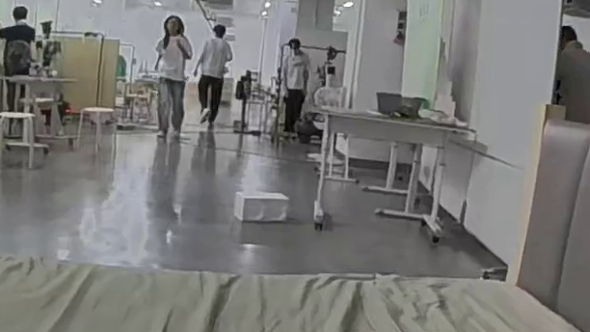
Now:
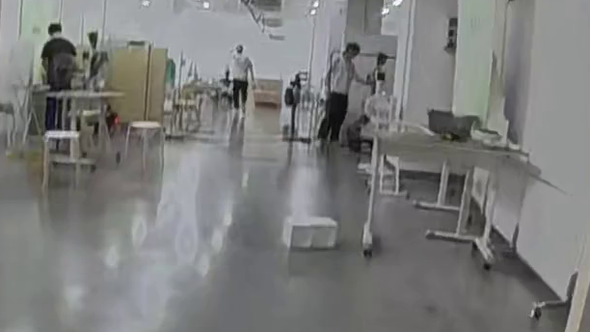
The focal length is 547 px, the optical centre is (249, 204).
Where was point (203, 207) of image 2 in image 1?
[155, 189]
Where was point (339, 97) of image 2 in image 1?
[292, 96]
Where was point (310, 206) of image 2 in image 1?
[262, 185]
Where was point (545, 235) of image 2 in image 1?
[491, 208]
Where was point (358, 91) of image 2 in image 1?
[308, 85]
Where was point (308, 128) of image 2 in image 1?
[259, 122]
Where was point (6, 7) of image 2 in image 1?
out of view
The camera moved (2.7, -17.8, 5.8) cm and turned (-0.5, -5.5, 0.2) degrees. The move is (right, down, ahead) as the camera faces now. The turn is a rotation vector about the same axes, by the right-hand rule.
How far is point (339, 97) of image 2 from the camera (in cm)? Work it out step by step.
Match in image 1: (292, 96)
Lens distortion: small
Without the rotation = (292, 96) rotated by (0.5, 5.5, -0.2) degrees = (345, 89)
Disparity in y = 89 − 97 = -8 px, too small to triangulate
Estimated depth ≈ 659.0 cm
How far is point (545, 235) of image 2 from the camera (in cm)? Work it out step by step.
Match in image 1: (491, 208)
Lens distortion: too large to triangulate
Estimated depth ≈ 279.5 cm
